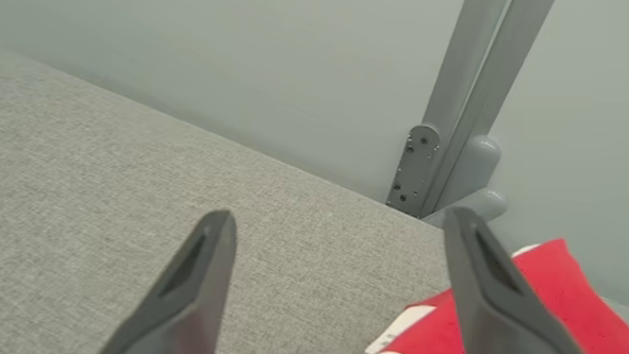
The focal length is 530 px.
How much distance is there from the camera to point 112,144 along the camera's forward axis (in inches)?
10.63

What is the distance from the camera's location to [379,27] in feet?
1.352

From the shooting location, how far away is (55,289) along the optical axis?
0.674ft

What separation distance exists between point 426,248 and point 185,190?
0.407 ft

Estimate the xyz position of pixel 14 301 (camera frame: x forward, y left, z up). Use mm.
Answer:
(199, 115, -48)

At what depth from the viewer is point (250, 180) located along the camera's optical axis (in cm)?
27.3

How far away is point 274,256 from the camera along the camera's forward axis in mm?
236

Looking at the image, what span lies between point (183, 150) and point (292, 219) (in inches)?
2.88

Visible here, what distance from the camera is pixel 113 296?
0.678 feet

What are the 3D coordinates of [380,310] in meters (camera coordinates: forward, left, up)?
(0.225, -0.029, -0.058)

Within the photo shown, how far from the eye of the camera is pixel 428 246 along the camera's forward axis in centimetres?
27.0

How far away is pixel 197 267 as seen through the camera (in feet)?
0.303

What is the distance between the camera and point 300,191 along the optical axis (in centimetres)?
27.5

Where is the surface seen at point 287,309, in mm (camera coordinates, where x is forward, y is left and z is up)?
(216, 11, -55)
